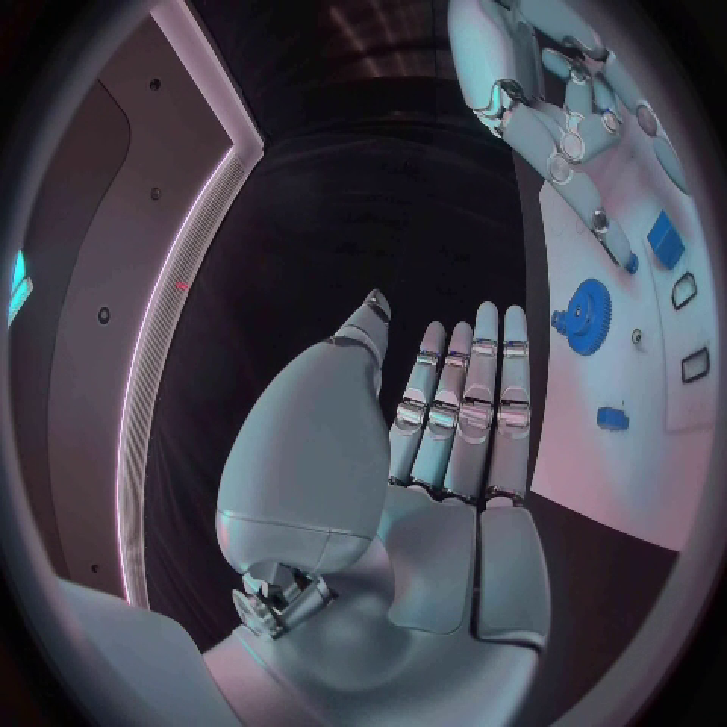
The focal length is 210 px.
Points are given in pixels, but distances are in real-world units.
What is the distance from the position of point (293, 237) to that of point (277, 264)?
11.7cm

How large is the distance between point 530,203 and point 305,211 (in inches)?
33.08

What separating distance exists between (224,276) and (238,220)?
1.086ft

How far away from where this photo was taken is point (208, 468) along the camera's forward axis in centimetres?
60.3

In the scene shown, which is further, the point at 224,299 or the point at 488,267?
the point at 224,299

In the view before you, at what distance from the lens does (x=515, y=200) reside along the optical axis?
1.921 feet

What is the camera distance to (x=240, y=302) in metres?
0.747

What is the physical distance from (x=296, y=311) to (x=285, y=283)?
0.120m

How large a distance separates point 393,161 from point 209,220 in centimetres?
109.6

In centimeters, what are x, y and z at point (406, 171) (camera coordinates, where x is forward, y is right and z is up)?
(72.6, 17.1, 66.6)

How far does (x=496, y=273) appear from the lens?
1.778 ft

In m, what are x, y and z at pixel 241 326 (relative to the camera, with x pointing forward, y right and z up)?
(0.712, -0.491, 0.120)

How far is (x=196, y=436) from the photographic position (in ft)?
2.118

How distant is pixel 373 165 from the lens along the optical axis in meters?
0.778

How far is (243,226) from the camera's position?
0.888 m

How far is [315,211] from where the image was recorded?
77.5 cm

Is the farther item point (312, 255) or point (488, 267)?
point (312, 255)

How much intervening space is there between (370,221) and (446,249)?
0.953ft

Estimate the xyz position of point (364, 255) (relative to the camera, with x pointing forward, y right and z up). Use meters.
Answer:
(0.663, -0.009, 0.299)

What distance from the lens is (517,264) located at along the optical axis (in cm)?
53.0

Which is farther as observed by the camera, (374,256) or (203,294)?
(203,294)
